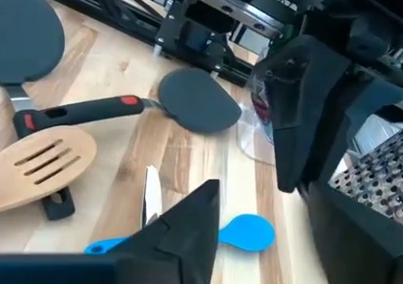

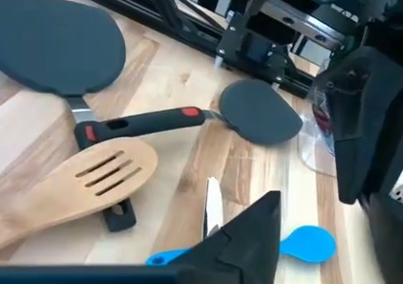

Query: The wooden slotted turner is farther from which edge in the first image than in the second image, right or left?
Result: right
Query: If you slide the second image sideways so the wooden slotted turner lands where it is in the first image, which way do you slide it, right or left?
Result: left
